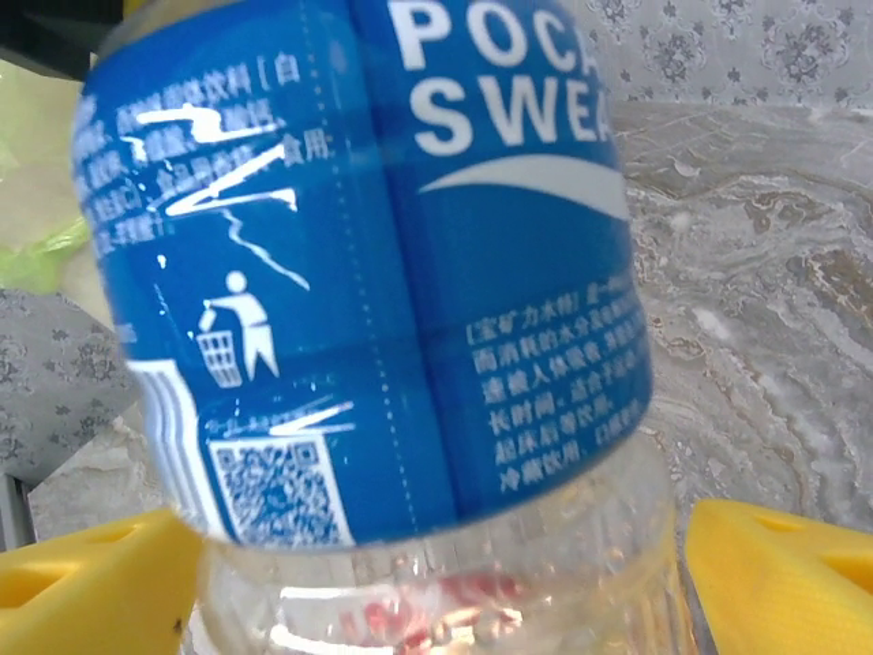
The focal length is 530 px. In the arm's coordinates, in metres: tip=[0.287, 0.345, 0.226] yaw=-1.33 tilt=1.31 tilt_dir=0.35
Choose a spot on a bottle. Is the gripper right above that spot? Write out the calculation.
Bottle: at (356, 208)
Spot straight below the gripper: (444, 529)
Gap right in the picture ≈ 0.015 m (as if seen from straight overhead; perspective puts the point's pixel left of the landing spot)
Gap up in the picture ≈ 0.002 m
Picture right, in the arm's axes = (cos(yaw), sin(yaw)) = (cos(-1.33), sin(-1.33)) = (0.238, -0.971)
Picture up, in the arm's axes = (-sin(yaw), cos(yaw)) = (0.971, 0.238)
Move = gap right · picture right + gap up · picture up = 0.015 · (0.238, -0.971) + 0.002 · (0.971, 0.238) = (0.006, -0.014) m
Target = tip + move = (0.287, 0.345) + (0.006, -0.014) = (0.293, 0.331) m
Length of the move = √(0.006² + (-0.014)²) = 0.015 m
Lined up (within 0.02 m)? 0.015 < 0.02, so yes
